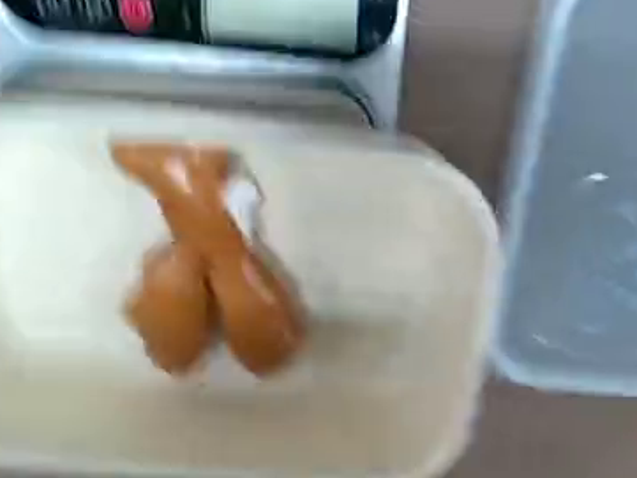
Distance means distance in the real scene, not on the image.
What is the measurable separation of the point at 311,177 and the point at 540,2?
10.9 centimetres

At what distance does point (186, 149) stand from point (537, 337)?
0.588 feet

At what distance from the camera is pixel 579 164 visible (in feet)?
0.91

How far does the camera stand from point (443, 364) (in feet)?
0.76

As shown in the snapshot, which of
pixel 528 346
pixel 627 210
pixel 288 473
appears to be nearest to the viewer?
pixel 288 473

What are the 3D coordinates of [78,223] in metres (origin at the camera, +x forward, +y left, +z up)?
(0.257, 0.087, 0.005)

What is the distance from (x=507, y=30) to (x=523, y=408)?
174mm

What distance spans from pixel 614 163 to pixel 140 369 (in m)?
0.21

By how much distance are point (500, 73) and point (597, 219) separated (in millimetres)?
76

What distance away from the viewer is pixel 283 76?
0.843 ft

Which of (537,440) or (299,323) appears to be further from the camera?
(537,440)

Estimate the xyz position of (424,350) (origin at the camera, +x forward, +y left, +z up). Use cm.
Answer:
(24.2, -3.8, -4.0)

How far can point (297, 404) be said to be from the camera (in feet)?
0.86

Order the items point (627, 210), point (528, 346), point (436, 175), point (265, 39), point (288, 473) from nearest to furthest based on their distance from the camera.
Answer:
point (436, 175) → point (288, 473) → point (265, 39) → point (627, 210) → point (528, 346)

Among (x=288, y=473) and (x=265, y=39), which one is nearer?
(x=288, y=473)

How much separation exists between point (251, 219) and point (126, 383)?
0.278 ft

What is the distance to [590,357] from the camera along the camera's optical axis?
1.009 feet

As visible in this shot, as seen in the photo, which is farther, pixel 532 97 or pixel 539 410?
pixel 539 410

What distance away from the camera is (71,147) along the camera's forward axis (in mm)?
245

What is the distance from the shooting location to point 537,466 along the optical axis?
0.33 metres

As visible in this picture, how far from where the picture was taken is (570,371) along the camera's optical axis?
0.31 m

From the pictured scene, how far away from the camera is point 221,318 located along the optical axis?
0.25m

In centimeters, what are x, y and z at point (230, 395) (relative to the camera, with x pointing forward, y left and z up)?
(26.6, 3.4, -6.2)
